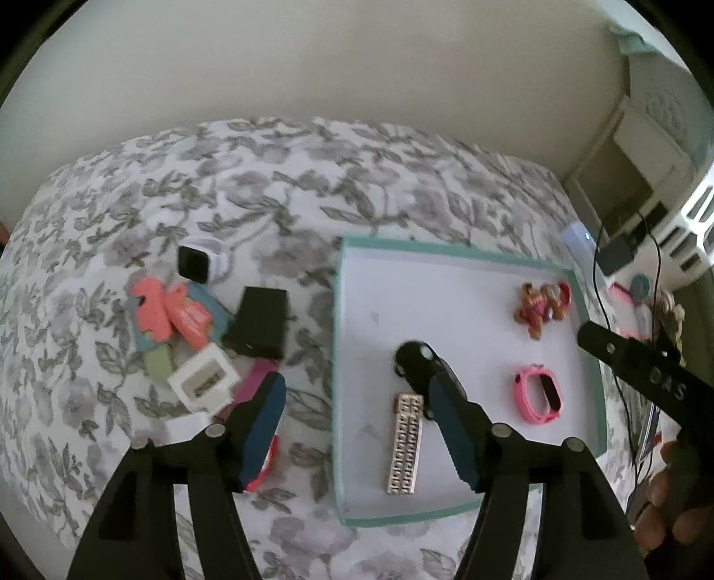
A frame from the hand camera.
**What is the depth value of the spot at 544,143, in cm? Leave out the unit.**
40.8

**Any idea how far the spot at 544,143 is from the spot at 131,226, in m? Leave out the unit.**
0.751

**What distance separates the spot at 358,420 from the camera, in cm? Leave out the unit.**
20.2

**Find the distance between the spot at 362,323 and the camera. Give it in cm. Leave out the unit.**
23.5

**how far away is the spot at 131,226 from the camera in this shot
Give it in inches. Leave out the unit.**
10.0

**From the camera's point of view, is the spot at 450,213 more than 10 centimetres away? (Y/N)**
Y

